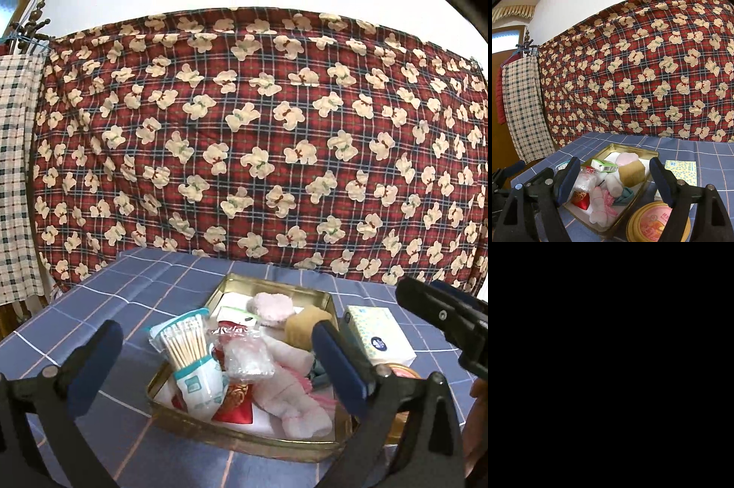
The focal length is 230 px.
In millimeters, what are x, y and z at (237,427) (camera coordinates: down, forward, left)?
(182, 175, 0)

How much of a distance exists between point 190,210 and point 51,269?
611 millimetres

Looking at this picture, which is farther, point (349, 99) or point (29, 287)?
point (29, 287)

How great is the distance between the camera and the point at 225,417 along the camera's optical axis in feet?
0.588

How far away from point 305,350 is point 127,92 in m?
0.699

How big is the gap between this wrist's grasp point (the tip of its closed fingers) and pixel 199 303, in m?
0.288

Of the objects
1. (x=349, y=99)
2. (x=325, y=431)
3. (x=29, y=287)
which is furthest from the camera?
(x=29, y=287)

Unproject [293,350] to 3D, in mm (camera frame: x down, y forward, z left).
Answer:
(126, 252, -63)

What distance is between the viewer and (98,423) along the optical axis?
0.144 meters

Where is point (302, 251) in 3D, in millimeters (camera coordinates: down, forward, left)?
(16, 567, -149)

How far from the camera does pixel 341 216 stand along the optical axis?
0.525m

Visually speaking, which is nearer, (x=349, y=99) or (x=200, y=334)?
(x=200, y=334)

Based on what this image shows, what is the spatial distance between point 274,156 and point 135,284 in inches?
16.05

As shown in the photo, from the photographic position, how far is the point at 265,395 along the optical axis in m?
0.194

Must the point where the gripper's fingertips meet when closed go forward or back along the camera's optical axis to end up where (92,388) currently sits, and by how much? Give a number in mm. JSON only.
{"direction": "back", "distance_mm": 67}

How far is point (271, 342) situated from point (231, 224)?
13.41 inches

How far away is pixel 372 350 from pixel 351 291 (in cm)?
28.0

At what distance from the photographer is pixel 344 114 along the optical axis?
0.441 metres

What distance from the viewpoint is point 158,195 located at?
0.549 metres

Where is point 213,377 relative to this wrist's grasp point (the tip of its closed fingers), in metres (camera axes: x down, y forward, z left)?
(0.074, 0.047, 0.008)

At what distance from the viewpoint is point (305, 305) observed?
0.402 metres

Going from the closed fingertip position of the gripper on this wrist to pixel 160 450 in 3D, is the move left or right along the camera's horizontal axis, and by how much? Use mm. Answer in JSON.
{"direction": "left", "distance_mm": 56}

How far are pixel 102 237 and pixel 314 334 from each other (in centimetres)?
72.1

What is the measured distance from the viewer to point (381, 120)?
42.5 centimetres

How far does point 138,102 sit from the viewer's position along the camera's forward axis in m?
0.469

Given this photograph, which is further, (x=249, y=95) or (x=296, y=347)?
(x=249, y=95)

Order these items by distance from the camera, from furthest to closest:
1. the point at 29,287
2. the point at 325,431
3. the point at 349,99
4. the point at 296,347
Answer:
the point at 29,287 > the point at 349,99 > the point at 296,347 > the point at 325,431
